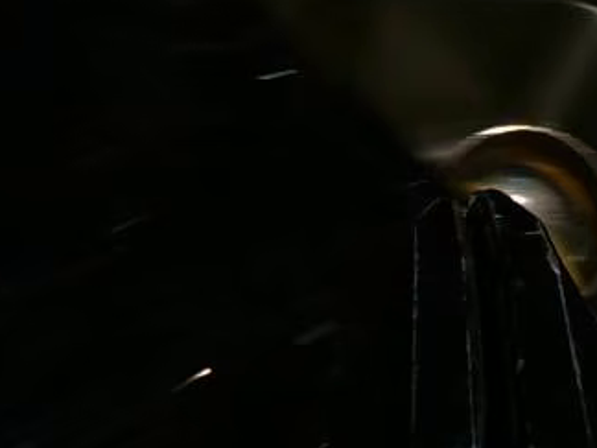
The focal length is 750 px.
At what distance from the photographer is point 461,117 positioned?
0.732 meters

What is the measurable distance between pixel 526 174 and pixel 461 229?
58.1 centimetres

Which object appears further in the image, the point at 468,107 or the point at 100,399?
the point at 468,107

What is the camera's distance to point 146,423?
20.5cm

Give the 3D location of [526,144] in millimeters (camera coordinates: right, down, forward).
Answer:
(201, -69, 644)

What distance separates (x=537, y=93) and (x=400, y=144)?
47.5 cm

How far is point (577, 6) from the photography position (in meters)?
0.718

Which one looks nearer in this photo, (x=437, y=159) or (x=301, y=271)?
(x=301, y=271)

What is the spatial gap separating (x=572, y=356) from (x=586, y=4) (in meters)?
0.744

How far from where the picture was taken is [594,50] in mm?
737

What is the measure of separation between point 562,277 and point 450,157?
22.08 inches

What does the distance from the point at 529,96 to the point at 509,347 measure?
2.454 feet

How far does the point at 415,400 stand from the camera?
7.0 centimetres

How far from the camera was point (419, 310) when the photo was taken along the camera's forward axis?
0.079 meters

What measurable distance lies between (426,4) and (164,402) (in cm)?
50.1

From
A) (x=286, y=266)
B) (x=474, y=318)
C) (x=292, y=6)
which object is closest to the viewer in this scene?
(x=474, y=318)

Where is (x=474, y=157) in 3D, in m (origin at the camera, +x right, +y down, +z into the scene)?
(0.151, -0.056, 0.631)

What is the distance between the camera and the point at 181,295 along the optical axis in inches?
9.44

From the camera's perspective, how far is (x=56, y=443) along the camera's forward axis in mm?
195

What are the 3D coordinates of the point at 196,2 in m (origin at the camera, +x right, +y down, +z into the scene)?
(-0.055, -0.119, 0.405)

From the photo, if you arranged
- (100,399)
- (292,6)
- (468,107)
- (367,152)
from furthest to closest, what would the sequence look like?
(468,107) → (292,6) → (367,152) → (100,399)

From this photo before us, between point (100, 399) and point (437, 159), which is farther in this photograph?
point (437, 159)

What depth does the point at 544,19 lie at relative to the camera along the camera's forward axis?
717mm
